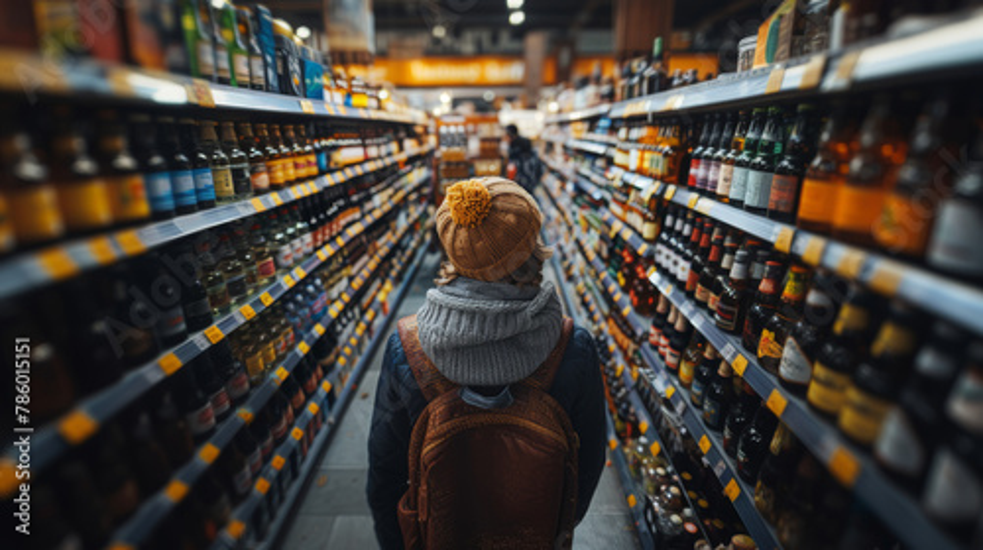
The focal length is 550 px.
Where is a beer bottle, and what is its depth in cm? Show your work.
Pixel: (921, 409)
Edge pixels: (895, 478), (950, 325)
Apparent size = √((950 − 895)² + (478 − 325)²) = 163 px
True size ≈ 23.3 cm
Distance = focal length × true size / apparent size = 550 × 23.3 / 163 = 78.6 cm
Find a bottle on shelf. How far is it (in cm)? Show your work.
Pixel: (869, 175)
Edge pixels: (850, 242), (889, 99)
Apparent size = √((889 − 850)² + (242 − 99)²) = 148 px
True size ≈ 24.3 cm
Distance = focal length × true size / apparent size = 550 × 24.3 / 148 = 90.3 cm
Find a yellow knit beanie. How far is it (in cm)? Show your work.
Pixel: (488, 226)
Edge pixels: (476, 277), (500, 177)
Apparent size = √((500 − 476)² + (277 − 177)²) = 103 px
True size ≈ 18.8 cm
Distance = focal length × true size / apparent size = 550 × 18.8 / 103 = 100.4 cm
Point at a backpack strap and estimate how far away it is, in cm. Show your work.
Pixel: (421, 362)
Edge pixels: (402, 319), (439, 395)
Apparent size = √((439 − 402)² + (395 − 319)²) = 85 px
True size ≈ 16.1 cm
Distance = focal length × true size / apparent size = 550 × 16.1 / 85 = 104.2 cm
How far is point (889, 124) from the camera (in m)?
0.916
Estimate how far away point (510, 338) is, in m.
1.002
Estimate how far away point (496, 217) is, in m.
0.983
